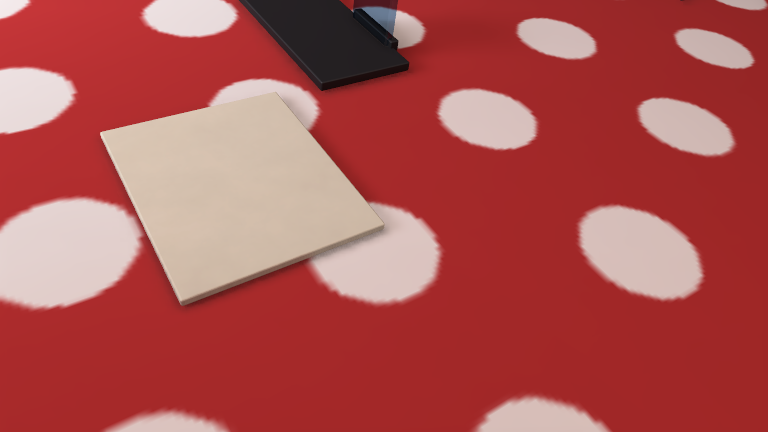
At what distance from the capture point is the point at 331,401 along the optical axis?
0.39 m

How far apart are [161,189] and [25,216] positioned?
10.6 cm

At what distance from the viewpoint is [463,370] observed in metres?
0.42

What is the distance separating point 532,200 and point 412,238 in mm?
136

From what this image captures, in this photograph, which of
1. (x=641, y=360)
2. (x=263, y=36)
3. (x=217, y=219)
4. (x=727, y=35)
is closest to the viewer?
(x=641, y=360)

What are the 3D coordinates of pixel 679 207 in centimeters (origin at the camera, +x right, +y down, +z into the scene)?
(29.7, -0.9, 58.5)

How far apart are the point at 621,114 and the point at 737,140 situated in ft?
0.45

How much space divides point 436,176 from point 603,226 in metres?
0.17

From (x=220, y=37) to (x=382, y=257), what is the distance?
38.5 centimetres

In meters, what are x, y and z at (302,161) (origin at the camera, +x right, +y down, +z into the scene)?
(-0.077, -0.052, 0.551)

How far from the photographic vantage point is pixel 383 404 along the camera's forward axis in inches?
15.62

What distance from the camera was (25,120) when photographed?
0.56m

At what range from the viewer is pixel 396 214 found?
1.732 feet

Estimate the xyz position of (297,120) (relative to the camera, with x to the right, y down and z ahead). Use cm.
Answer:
(-8.8, -9.8, 59.5)

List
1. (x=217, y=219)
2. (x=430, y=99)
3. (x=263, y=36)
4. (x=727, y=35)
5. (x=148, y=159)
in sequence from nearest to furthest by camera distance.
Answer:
(x=217, y=219), (x=148, y=159), (x=430, y=99), (x=263, y=36), (x=727, y=35)

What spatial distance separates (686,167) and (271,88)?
1.517 feet

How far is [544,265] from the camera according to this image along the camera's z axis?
506mm

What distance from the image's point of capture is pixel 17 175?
1.654ft

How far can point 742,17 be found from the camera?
3.114ft

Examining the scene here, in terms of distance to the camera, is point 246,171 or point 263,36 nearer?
point 246,171

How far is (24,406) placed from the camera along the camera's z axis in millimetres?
366

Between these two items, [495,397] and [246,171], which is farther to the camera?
[246,171]
